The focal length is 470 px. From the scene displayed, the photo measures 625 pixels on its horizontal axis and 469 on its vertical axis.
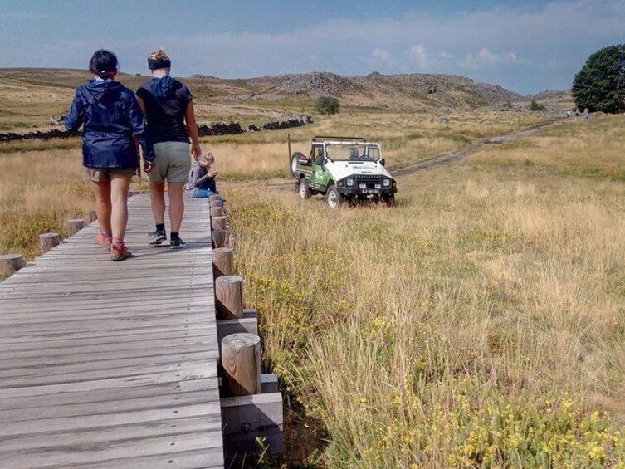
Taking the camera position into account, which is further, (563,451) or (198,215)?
(198,215)

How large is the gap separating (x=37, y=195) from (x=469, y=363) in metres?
11.8

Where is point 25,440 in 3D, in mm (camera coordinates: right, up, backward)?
(-1290, -924, -2106)

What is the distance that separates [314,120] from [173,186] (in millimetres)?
70676

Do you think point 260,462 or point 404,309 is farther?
point 404,309

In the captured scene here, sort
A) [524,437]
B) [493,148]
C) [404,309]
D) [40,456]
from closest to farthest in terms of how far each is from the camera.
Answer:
[40,456]
[524,437]
[404,309]
[493,148]

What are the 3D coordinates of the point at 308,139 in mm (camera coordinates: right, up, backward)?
(-339, 7615, -38061)

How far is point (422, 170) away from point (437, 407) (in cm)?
2258

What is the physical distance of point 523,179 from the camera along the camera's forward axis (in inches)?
821

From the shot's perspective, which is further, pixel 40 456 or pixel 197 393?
pixel 197 393

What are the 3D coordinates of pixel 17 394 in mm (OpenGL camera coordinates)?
(-1542, -838, -2454)

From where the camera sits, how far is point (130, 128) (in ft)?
14.9

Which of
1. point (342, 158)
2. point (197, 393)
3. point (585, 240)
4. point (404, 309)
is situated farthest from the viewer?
point (342, 158)

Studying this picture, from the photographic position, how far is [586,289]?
20.6ft

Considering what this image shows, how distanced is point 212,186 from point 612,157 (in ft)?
82.2

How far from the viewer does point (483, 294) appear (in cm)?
571

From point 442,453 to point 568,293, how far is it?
390cm

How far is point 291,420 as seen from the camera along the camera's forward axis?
3469mm

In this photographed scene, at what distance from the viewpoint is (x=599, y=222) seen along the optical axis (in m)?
10.2

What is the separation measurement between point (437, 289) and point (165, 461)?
4758 mm

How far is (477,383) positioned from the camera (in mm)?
3309

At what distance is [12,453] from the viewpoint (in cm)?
202

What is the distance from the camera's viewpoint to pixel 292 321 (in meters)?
4.54
